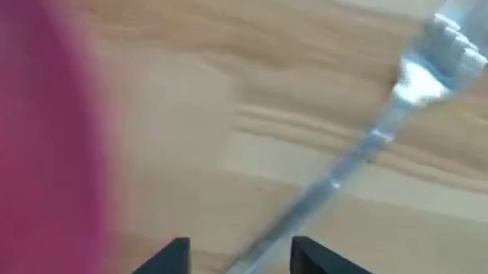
Is it a move to the right to line the TCP up with the fork located at <448, 55>?
Answer: yes
Vertical misalignment, gripper frame, to the fork located at <448, 55>: how much and which way?
Answer: 48 mm up
